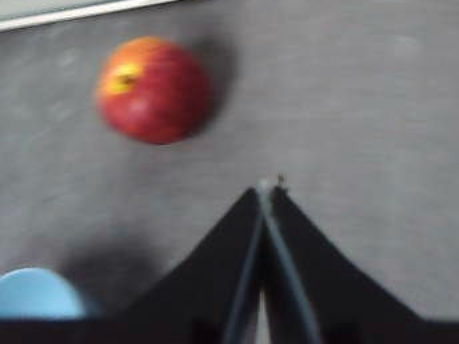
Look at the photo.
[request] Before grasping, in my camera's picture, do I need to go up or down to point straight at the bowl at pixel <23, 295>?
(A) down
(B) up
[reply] (A)
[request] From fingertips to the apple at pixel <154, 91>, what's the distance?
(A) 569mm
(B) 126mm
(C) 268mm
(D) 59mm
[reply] (C)
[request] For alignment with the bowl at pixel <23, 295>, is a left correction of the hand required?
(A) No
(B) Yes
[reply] (B)
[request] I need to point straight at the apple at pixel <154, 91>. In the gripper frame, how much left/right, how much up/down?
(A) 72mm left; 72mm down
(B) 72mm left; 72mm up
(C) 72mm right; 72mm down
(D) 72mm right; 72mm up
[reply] (A)
